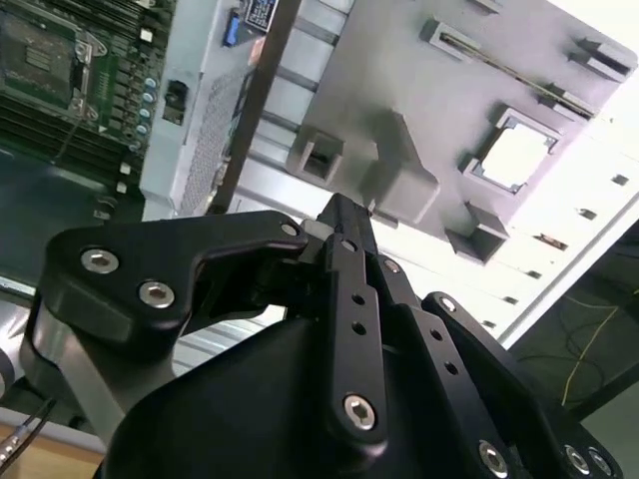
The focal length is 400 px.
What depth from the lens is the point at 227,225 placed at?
10.1 centimetres

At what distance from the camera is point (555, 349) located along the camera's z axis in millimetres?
1580

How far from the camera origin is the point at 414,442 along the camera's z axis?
0.229ft

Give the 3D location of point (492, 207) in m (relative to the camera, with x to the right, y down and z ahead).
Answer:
(0.166, -0.029, 0.373)

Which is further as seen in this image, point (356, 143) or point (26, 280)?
point (356, 143)

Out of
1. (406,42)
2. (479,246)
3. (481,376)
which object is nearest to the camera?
(481,376)

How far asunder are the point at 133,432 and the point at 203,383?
0.041ft

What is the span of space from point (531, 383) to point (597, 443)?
0.054ft

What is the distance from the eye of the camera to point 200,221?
0.319ft

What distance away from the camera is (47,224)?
1.009 feet

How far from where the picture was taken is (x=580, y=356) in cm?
159.0

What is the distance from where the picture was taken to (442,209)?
0.378 metres

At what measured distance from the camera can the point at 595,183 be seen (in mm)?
361

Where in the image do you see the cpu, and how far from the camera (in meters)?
(517,156), 0.331 meters

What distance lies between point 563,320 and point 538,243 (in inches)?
52.88

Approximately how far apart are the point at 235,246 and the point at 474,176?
0.989ft

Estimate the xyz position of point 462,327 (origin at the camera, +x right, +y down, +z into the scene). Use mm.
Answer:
(39, 25, 107)

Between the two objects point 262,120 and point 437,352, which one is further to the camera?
point 262,120
